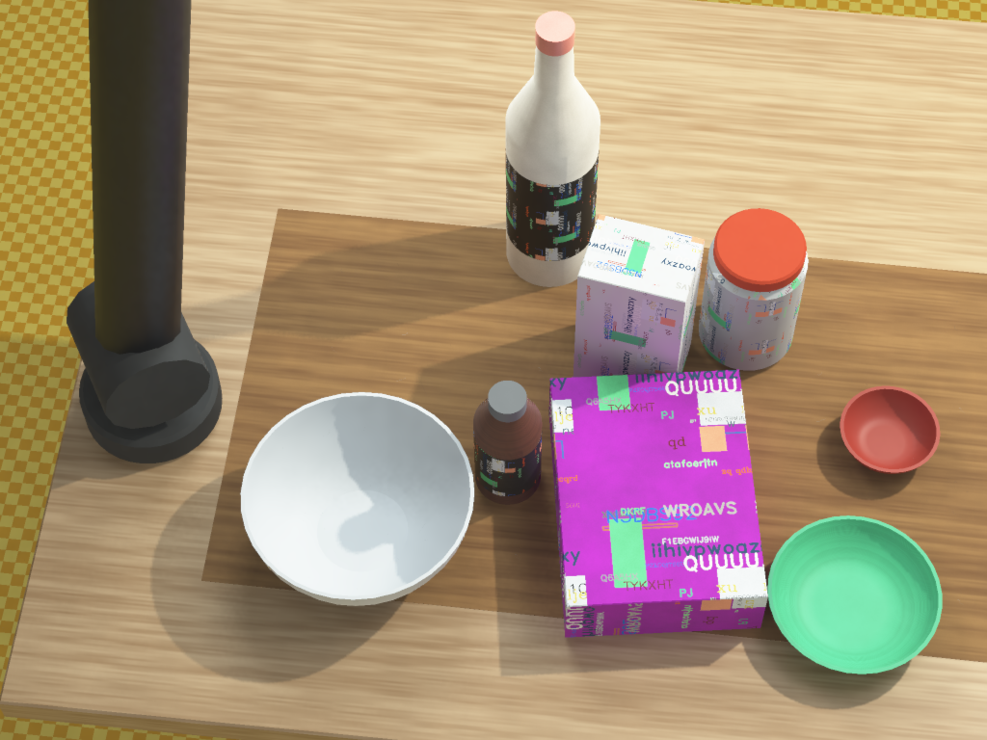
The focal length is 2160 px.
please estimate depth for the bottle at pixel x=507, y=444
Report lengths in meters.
1.68 m
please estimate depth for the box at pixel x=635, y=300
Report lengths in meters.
1.69 m
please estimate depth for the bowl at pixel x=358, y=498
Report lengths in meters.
1.76 m
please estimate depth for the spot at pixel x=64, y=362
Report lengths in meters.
2.65 m
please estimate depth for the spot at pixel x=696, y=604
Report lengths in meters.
1.65 m
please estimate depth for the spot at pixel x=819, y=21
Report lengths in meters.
2.01 m
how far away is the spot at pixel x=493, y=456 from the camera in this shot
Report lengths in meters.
1.69 m
